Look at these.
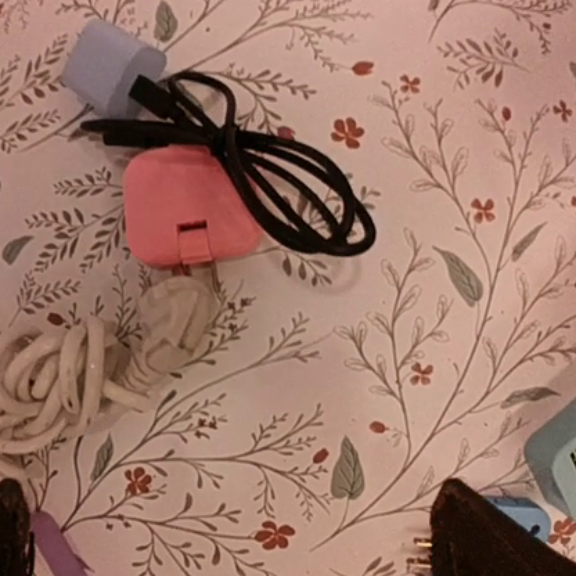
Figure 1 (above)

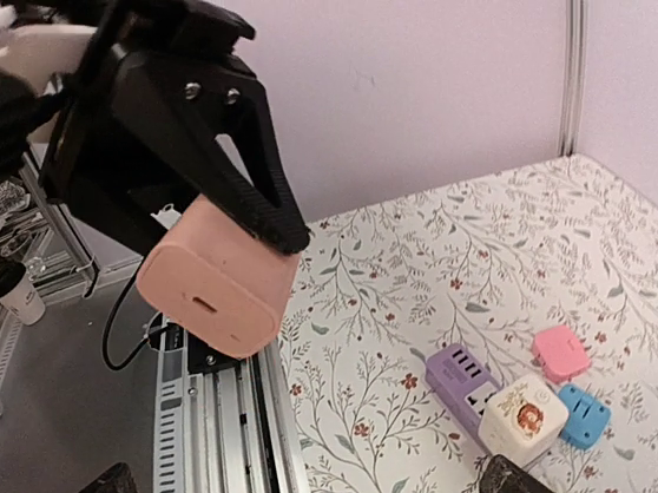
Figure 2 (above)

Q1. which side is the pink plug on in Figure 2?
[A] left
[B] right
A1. [A]

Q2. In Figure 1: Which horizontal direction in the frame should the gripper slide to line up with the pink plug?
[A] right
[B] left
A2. [B]

